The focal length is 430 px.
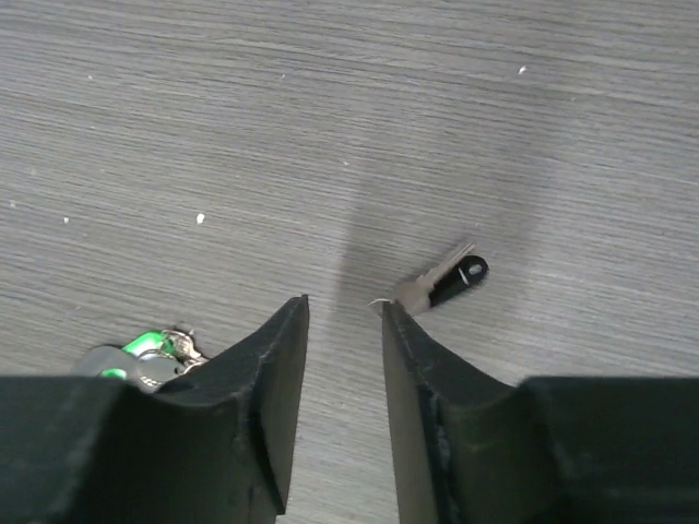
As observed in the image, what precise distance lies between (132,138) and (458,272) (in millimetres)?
183

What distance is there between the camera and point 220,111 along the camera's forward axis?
217 millimetres

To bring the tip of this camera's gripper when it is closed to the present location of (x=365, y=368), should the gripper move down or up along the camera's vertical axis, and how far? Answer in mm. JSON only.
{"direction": "down", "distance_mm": 37}

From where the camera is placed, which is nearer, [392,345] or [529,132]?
[392,345]

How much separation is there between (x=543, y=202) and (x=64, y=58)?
0.258 m

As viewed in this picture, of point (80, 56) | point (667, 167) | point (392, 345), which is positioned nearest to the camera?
point (392, 345)

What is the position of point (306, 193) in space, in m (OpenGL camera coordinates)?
(-0.022, 0.034, -0.215)

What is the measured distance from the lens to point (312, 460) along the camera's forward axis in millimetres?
229

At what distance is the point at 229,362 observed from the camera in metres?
0.090

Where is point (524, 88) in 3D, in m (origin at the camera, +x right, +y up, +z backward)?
(0.080, 0.079, -0.195)

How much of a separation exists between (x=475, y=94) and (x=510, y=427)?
18.6 cm

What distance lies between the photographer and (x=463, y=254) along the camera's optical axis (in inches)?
8.14

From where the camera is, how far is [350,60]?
8.09 inches

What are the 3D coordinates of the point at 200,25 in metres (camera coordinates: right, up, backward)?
(-0.076, 0.119, -0.214)

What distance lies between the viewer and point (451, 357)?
9.5 centimetres

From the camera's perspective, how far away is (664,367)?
199 millimetres

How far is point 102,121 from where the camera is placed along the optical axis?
227mm

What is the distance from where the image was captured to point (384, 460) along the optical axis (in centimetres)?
22.3

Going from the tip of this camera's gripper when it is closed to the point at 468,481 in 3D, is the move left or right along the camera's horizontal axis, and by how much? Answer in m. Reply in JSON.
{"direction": "right", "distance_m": 0.019}

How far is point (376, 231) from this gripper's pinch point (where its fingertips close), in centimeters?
7.2

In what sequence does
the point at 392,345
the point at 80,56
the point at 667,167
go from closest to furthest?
the point at 392,345, the point at 667,167, the point at 80,56

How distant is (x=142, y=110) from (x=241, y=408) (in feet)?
0.679

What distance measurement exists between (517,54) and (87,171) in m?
0.227

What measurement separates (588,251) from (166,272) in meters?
0.213

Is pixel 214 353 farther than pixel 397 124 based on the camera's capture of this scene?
Yes

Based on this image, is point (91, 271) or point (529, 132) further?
point (91, 271)

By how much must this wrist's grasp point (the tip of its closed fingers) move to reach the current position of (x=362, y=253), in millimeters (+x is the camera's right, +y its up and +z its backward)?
(8, 22, -64)
